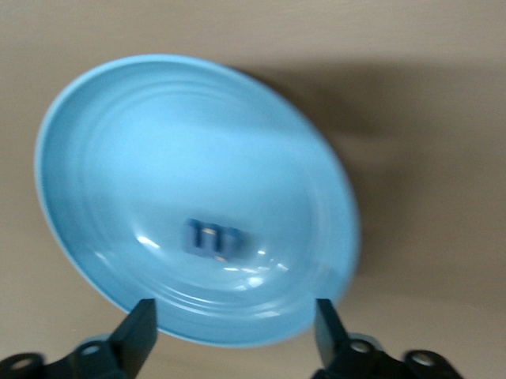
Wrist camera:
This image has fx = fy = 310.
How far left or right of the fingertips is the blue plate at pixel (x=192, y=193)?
0.030 m left
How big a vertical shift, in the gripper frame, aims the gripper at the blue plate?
0.059 m up
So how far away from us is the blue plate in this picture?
Approximately 0.195 m
